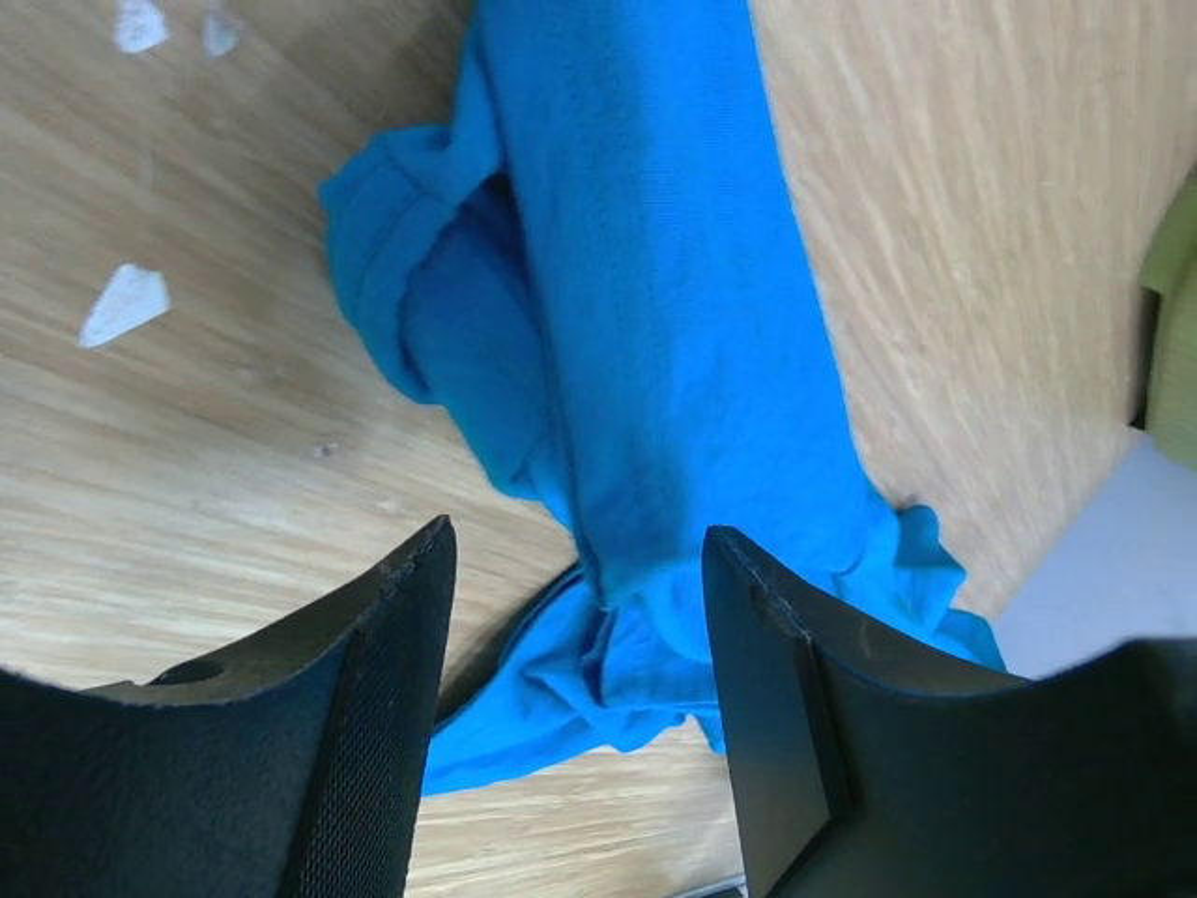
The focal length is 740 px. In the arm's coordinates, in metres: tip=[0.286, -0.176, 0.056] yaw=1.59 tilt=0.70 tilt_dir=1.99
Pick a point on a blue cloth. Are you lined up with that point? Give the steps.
Blue cloth: at (571, 262)
Spot straight below the gripper: (583, 542)
Gap right in the picture ≈ 0.001 m
Gap up in the picture ≈ 0.057 m
Picture right, in the arm's axes = (cos(yaw), sin(yaw)) = (cos(1.59), sin(1.59)) = (-0.019, 1.000)
Picture up, in the arm's axes = (-sin(yaw), cos(yaw)) = (-1.000, -0.019)
Move = gap right × picture right + gap up × picture up = 0.001 × (-0.019, 1.000) + 0.057 × (-1.000, -0.019) = (-0.057, 0.000) m
Goal = tip + move = (0.286, -0.176) + (-0.057, 0.000) = (0.229, -0.176) m
Length of the move = √((-0.057)² + 0.000²) = 0.057 m
Lined up (within 0.02 m)? 0.057 ≥ 0.02, so no
